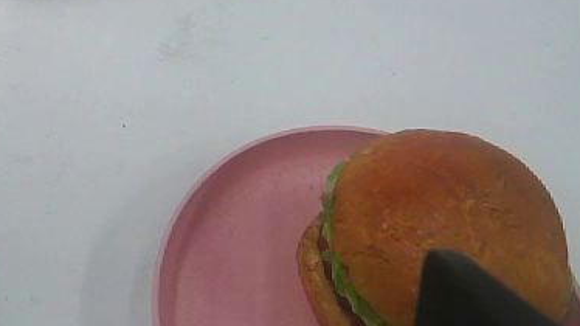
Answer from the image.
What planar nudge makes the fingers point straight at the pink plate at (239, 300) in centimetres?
2.1 cm to the right and 15.7 cm down to line up with the pink plate at (239, 300).

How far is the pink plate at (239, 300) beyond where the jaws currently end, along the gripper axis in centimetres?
Something like 21.9 cm.

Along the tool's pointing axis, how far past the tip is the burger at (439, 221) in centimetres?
17.1 cm along the approach axis.

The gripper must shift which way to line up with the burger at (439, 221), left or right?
Pretty sure it's right.

